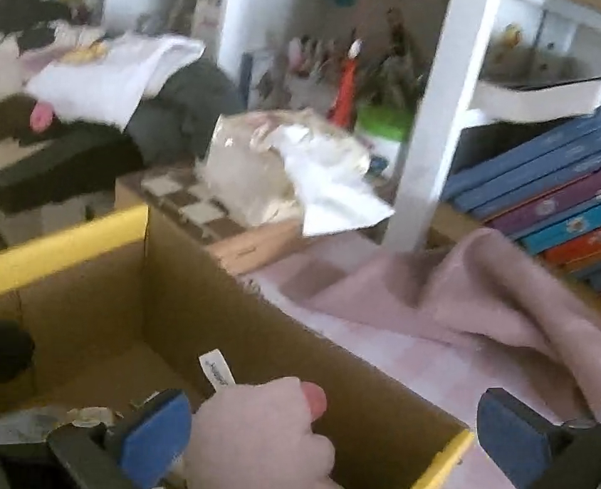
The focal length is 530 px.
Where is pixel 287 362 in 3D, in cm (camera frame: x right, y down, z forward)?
(-0.7, 6.2, 27.6)

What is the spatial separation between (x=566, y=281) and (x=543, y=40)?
343mm

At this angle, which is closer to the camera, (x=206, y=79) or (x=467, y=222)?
(x=467, y=222)

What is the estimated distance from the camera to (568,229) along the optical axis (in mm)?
506

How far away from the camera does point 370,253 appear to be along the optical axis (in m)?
0.551

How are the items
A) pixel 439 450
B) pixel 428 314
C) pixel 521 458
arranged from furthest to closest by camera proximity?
1. pixel 428 314
2. pixel 439 450
3. pixel 521 458

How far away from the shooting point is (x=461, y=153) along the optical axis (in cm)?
56.6

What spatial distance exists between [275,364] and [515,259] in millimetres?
259

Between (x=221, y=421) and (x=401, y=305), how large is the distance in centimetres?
23.2

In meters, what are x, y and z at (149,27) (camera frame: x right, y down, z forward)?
(-0.324, -0.462, 1.040)

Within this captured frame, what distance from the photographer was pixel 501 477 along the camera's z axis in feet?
1.088

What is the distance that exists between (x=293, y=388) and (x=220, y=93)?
49.9cm

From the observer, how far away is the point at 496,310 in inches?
16.22

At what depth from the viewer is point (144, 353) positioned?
374 millimetres

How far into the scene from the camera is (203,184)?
0.517 m

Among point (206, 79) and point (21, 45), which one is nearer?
point (206, 79)

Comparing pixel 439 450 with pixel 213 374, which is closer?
pixel 439 450

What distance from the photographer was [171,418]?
0.385 feet

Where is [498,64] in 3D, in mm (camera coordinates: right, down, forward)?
(225, -211, 563)

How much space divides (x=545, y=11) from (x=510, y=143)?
22.9cm

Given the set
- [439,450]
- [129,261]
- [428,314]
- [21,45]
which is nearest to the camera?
[439,450]

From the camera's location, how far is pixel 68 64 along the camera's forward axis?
0.662 m

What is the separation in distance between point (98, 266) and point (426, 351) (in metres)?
0.274
